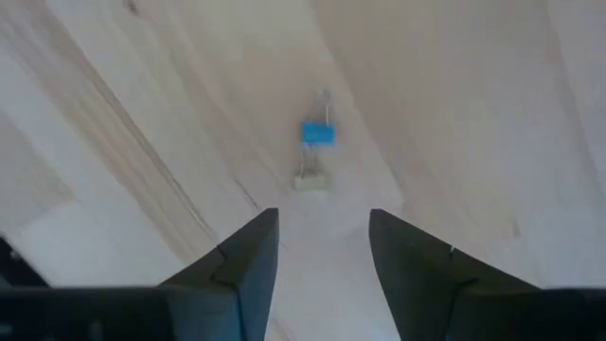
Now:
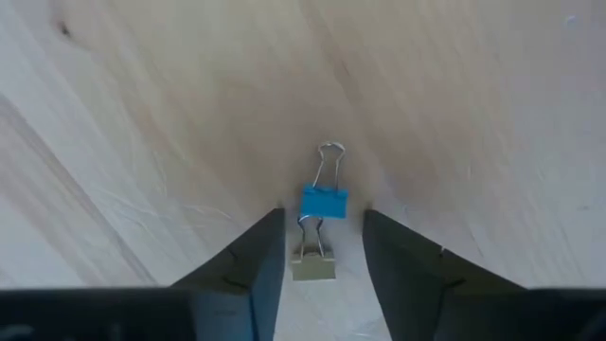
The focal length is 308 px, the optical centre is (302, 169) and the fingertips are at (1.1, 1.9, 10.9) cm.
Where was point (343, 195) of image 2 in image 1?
[331, 129]
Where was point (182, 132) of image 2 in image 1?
[214, 80]
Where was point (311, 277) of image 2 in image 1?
[308, 188]
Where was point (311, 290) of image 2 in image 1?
[310, 199]
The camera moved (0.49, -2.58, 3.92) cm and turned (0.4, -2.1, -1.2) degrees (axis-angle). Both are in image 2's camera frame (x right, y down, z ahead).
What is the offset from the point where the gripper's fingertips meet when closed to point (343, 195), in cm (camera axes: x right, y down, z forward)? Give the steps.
In image 1: (331, 129)
Lens distortion: small
Corrected for the turn = (331, 129) rotated by (-0.4, 2.1, 1.2) degrees = (343, 132)
Disparity in y = 132 - 195 = -63 px
Pixels from centre = 132 - 169 = -37 px
Depth = (focal length * move down - pixels from centre * move ahead) / disparity = (308 * (-2.58) - (-37) * 3.92) / (-63) = (-794.64 - (-145.04)) / (-63) = -649.6 / (-63) = 10.3 cm
Right of the camera = (x - centre x) * depth / focal length = (343 - 302) * 10.3 / 308 = 1.4 cm
Down from the camera = (y - centre y) * depth / focal length = (195 - 169) * 10.3 / 308 = 0.9 cm
Offset = (right, down, depth) - fingertips = (1.4, 0.9, 10.3) - (1.1, 1.9, 10.9) = (0.3, -1.0, -0.6) cm
Between the fingers? maybe
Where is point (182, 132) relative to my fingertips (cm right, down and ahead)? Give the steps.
In image 1: (214, 80)
Lens distortion: small
Corrected for the turn = (214, 80) rotated by (-0.4, 2.1, 1.2) degrees = (228, 81)
Disparity in y = 81 - 132 = -51 px
Pixels from centre = 81 - 169 = -88 px
Depth = (focal length * move down - pixels from centre * move ahead) / disparity = (308 * (-2.58) - (-88) * 3.92) / (-51) = (-794.64 - (-344.96)) / (-51) = -449.68 / (-51) = 8.8 cm
Right of the camera = (x - centre x) * depth / focal length = (182 - 302) * 8.8 / 308 = -3.4 cm
Down from the camera = (y - centre y) * depth / focal length = (132 - 169) * 8.8 / 308 = -1.1 cm
Offset = (right, down, depth) - fingertips = (-3.4, -1.1, 8.8) - (1.1, 1.9, 10.9) = (-4.5, -3.0, -2.1) cm
Between the fingers? no
